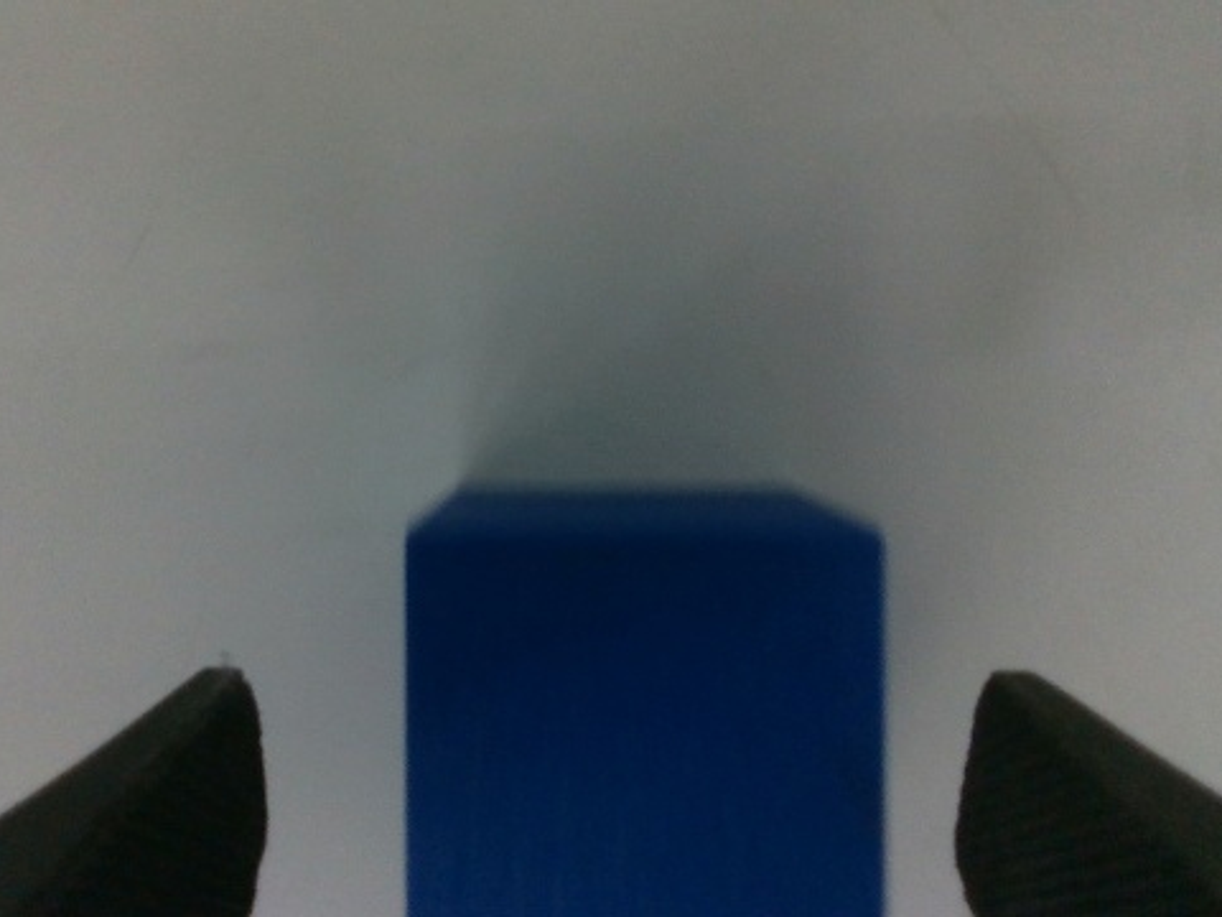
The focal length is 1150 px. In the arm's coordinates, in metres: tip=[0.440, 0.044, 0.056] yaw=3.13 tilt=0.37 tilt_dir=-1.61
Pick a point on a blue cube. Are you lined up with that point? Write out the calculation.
Blue cube: at (642, 701)
Where the gripper would land: (601, 775)
Offset right in the image ≈ 0.004 m
Offset up in the image ≈ 0.008 m
Image right, in the arm's axes = (cos(yaw), sin(yaw)) = (cos(3.13), sin(3.13)) = (-1.000, 0.012)
Image up, in the arm's axes = (-sin(yaw), cos(yaw)) = (-0.012, -1.000)
Move = offset right · image right + offset up · image up = 0.004 · (-1.000, 0.012) + 0.008 · (-0.012, -1.000) = (-0.004, -0.008) m
Goal = tip + move = (0.440, 0.044) + (-0.004, -0.008) = (0.436, 0.036) m
Distance to move = √((-0.004)² + (-0.008)²) = 0.009 m
Lined up (within 0.02 m)? 0.009 < 0.02, so yes
